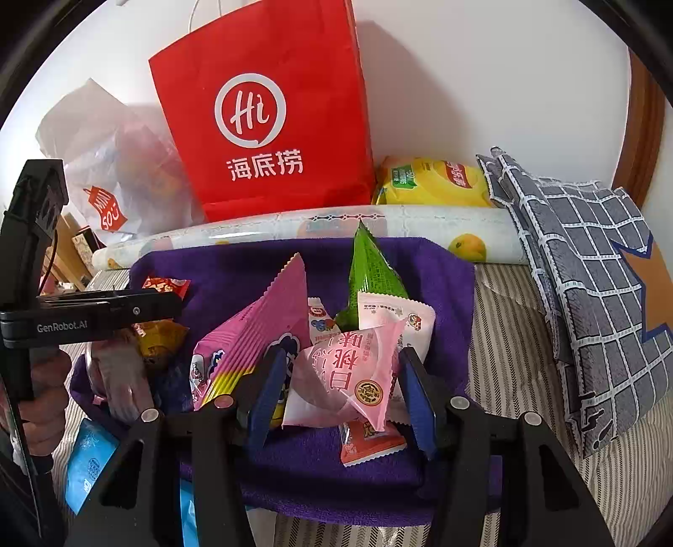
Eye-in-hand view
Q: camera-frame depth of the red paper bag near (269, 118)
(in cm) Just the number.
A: 20.6
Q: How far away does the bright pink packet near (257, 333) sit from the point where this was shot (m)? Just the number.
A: 0.116
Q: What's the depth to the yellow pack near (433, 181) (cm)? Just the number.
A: 26.7
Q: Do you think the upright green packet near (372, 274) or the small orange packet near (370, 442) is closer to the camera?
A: small orange packet
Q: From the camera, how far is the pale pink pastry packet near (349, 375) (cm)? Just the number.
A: 10.7
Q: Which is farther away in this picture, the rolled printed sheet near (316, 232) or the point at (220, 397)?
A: rolled printed sheet near (316, 232)
